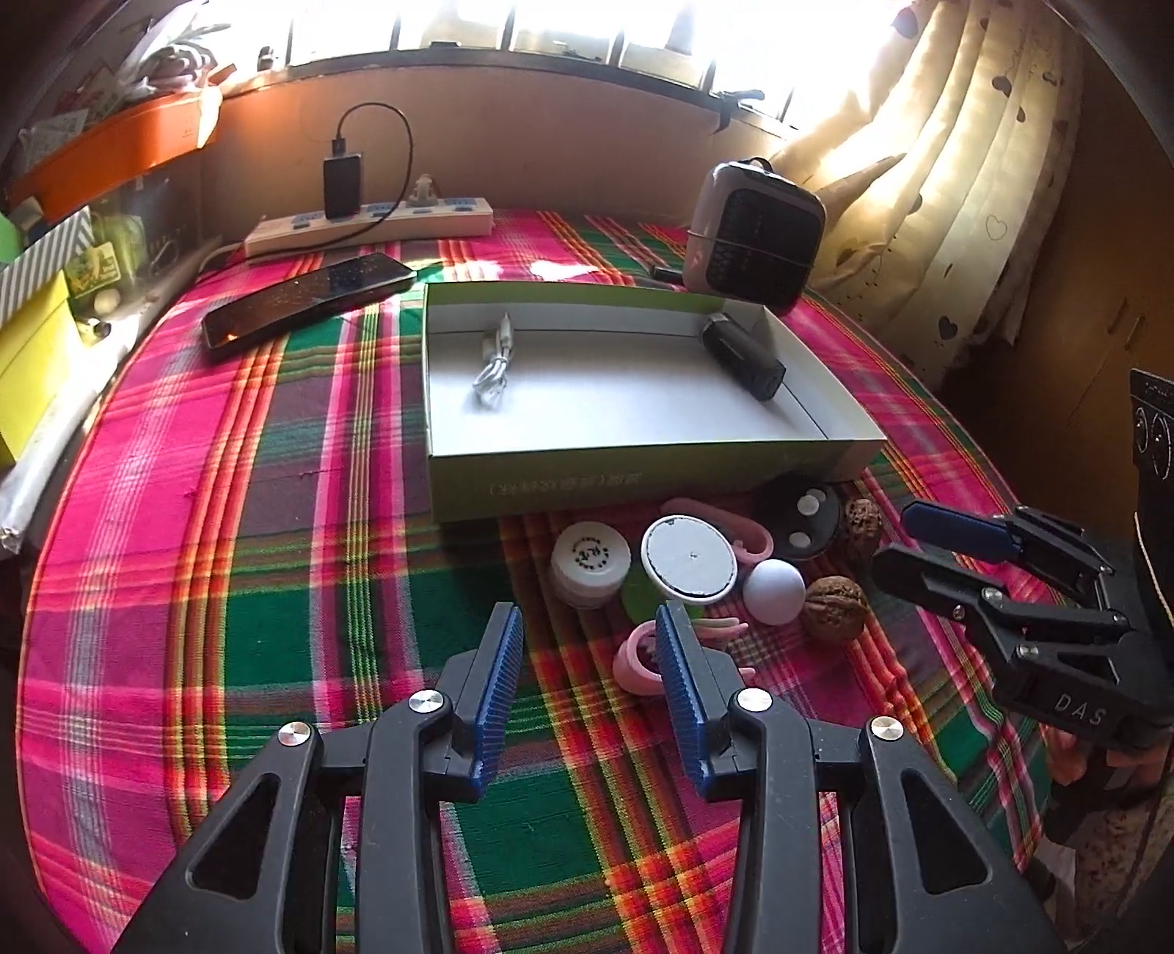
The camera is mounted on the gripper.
Determine whether the white round container at (593, 558) is narrower than 4.8 centimetres. Reply YES or NO. -> YES
The pink clip at (743, 531) vs the white round container at (593, 558), which is nearer the lens? -> Looks like the white round container.
How far back from the lens is the green box, in centimeters? -> The camera is 23.3 centimetres from the green box.
How far do you reckon the green box at (613, 409) is from the pink clip at (743, 531), in centimeters? -> It's about 9.5 centimetres.
